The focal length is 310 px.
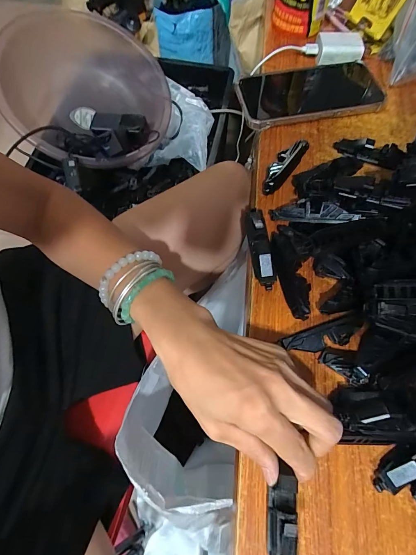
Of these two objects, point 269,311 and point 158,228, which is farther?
point 158,228

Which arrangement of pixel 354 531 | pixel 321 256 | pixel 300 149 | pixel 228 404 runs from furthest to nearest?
pixel 300 149, pixel 321 256, pixel 354 531, pixel 228 404

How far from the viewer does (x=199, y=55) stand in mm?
854

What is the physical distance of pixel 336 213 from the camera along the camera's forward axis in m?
0.276

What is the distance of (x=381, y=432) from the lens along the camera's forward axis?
0.213 m

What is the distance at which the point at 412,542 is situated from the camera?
0.678ft

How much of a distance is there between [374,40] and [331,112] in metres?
0.153

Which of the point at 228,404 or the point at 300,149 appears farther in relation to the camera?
the point at 300,149

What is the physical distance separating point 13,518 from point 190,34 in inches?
39.96

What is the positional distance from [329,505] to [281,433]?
0.084 meters

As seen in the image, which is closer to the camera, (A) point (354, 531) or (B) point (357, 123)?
(A) point (354, 531)

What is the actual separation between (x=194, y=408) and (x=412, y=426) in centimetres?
15.0

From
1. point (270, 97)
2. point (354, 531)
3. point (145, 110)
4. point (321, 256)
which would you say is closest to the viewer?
point (354, 531)

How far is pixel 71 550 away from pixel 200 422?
0.229m

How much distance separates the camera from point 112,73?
32.08 inches

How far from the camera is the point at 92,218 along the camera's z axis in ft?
0.918

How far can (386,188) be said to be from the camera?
272 millimetres

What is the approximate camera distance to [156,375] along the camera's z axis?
41.7 cm

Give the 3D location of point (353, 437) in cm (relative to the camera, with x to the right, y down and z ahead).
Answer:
(10.2, 11.3, 21.8)

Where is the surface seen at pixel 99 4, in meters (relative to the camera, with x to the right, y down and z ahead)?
(-0.344, -0.862, 0.971)

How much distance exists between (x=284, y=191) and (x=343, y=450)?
24.1 centimetres

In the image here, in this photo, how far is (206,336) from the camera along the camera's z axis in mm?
218

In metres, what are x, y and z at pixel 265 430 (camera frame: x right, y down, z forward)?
(0.033, 0.087, 0.178)
